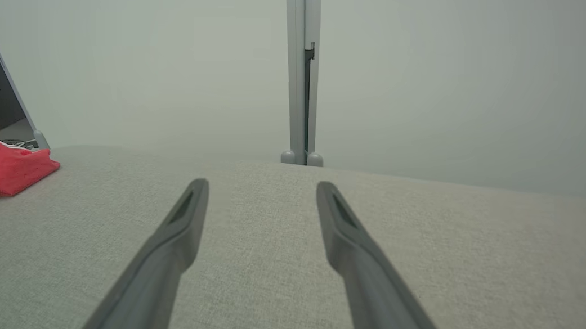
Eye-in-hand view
[request] Which one's nearer, the spot at (71,281) or the spot at (536,188)?
[reply] the spot at (71,281)
[request] Q: distance between the spot at (536,188) and the spot at (519,235)? Give it in centimeters.
[reply] 42.3 cm
[request] depth of the spot at (417,240)
Give it in centimeters.
[reply] 27.9 cm
[request] So is the spot at (300,127) further from the camera than 40 cm, would you say? Yes or no?
[reply] yes
[request] Please compare the spot at (444,278) and the spot at (519,235) and say which is nearer to the camera.
[reply] the spot at (444,278)
[request] Guess how far the spot at (312,308) is from the lens. Give it in centimeters.
[reply] 21.0 cm
[request] In the actual world, the spot at (444,278) is how far from the spot at (312,308)? Give it in centimeters.
[reply] 11.7 cm
